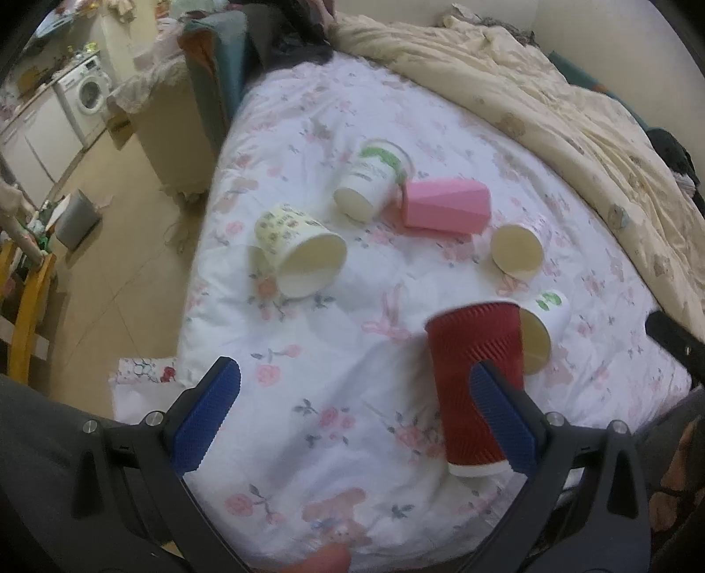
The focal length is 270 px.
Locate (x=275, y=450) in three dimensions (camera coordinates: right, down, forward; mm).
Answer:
(-59, 126, 170)

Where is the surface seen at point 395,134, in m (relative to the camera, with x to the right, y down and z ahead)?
(0.070, -0.250, 0.406)

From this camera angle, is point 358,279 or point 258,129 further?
point 258,129

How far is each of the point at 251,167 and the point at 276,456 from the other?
33.0 cm

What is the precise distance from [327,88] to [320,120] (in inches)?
5.62

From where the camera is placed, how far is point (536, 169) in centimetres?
39.3

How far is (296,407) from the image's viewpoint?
19.1 centimetres

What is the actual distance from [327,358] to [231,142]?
36.0cm

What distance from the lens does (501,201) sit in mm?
361

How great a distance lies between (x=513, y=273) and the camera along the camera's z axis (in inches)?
11.29

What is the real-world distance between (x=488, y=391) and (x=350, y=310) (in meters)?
0.173

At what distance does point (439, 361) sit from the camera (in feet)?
0.637

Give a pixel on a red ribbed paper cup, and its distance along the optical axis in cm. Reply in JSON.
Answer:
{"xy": [457, 371], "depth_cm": 17.7}

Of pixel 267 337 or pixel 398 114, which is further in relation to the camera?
pixel 398 114

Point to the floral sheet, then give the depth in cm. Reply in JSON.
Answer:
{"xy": [344, 397], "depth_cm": 20.9}

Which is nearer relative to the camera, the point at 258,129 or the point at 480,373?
the point at 480,373

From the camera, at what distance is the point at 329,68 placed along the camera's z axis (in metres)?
0.548

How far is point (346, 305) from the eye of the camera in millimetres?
255

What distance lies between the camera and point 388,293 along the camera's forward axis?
26.6 centimetres
